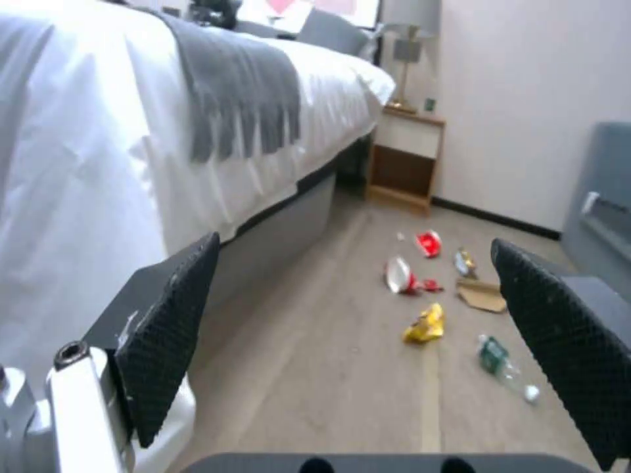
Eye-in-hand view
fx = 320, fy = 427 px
In the depth comparison of pixel x=175, y=156 and pixel x=455, y=205, the closer one is pixel x=175, y=156.
In the depth comparison of pixel x=307, y=297 and pixel x=441, y=425, the closer one is pixel x=441, y=425.
In the depth comparison of pixel x=33, y=263 and pixel x=330, y=226, the closer one is pixel x=33, y=263.
